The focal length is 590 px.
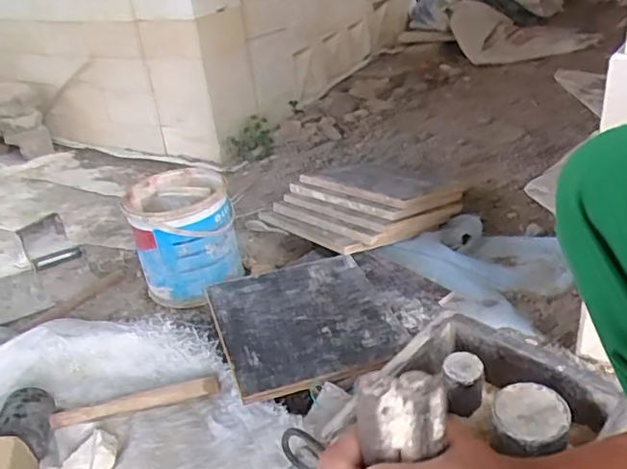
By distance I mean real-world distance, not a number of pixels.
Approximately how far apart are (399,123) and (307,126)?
0.284 meters

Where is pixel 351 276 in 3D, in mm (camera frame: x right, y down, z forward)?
(61, 67, 941)

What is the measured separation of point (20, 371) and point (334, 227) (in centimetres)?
53.7

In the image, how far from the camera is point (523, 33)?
2.277m

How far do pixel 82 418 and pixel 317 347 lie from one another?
0.324 metres

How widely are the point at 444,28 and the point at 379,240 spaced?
5.470 ft

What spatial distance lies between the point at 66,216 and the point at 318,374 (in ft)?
2.764

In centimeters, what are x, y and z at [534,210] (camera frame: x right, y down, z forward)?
(44.6, -4.8, 118.3)

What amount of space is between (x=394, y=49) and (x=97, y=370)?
177.1cm

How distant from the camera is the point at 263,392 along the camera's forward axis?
28.72 inches

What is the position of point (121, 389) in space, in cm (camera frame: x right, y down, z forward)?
(-27.5, 22.2, 83.9)

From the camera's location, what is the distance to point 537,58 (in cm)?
208.5

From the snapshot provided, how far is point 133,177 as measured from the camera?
1.507 meters

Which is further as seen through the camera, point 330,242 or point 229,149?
point 229,149

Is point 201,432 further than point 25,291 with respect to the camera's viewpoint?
No

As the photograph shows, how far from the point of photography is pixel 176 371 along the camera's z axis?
848mm

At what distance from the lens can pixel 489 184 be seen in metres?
1.282

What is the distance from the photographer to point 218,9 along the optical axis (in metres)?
1.402

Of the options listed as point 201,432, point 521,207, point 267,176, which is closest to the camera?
point 201,432

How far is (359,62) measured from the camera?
2139 millimetres

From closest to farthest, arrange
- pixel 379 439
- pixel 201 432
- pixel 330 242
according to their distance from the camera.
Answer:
pixel 379 439 → pixel 201 432 → pixel 330 242

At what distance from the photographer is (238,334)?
81.2 cm

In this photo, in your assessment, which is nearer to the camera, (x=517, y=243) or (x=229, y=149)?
(x=517, y=243)
